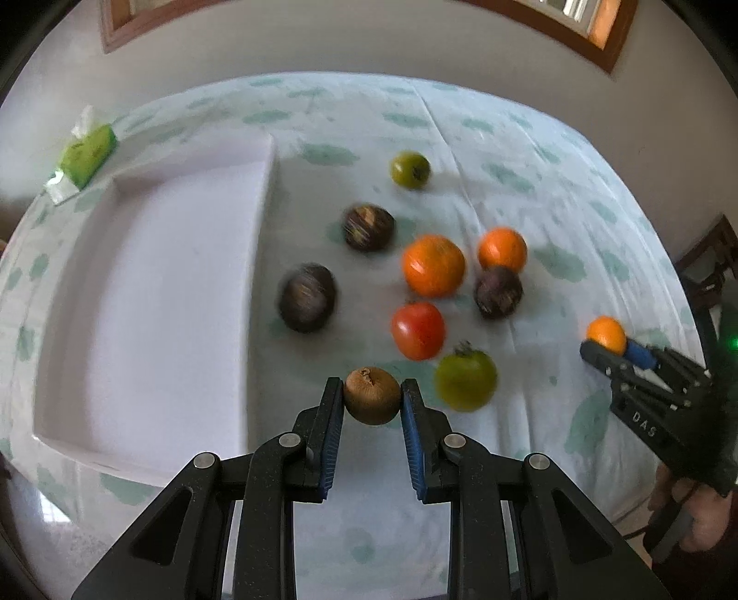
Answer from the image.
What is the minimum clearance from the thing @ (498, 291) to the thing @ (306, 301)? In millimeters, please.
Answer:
93 millimetres
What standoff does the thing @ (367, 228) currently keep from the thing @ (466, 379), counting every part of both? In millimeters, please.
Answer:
89 millimetres
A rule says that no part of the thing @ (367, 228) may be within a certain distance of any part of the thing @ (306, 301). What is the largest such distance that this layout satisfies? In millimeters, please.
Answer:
44 millimetres
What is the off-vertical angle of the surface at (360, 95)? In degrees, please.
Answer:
90°
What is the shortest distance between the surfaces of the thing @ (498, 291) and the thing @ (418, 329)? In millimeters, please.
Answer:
40 millimetres
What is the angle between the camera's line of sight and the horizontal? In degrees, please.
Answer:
61°
